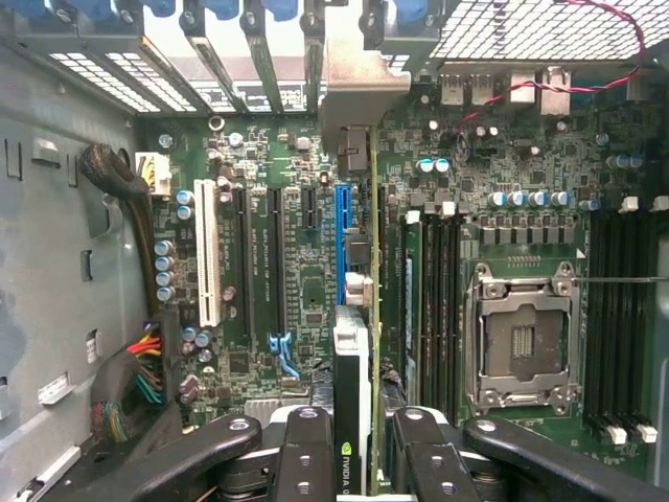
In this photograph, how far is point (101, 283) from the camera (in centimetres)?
20.4

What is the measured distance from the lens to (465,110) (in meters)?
0.249

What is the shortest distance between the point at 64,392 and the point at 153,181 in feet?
0.369

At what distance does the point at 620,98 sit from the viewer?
0.789ft

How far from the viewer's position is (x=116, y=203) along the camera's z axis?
211 millimetres

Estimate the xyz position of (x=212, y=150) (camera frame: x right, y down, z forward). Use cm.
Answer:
(-7.0, -6.1, 23.7)

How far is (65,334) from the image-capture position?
0.173 m

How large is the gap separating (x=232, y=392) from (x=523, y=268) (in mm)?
201

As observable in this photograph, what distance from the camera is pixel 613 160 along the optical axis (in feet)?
0.838

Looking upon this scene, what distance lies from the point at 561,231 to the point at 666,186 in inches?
2.81

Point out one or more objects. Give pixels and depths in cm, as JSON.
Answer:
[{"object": "gpu", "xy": [358, 366], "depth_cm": 12.5}, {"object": "CPU socket", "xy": [521, 340], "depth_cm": 26.5}]

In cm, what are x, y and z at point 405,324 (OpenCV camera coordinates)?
(4.5, 4.3, 25.7)

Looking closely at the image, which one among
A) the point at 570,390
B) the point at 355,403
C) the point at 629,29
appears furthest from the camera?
the point at 570,390

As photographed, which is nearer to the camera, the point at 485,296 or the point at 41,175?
the point at 41,175

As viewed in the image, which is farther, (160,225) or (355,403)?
(160,225)

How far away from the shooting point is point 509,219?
0.850 ft

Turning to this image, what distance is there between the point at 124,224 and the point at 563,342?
280mm

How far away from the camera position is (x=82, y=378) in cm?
18.3
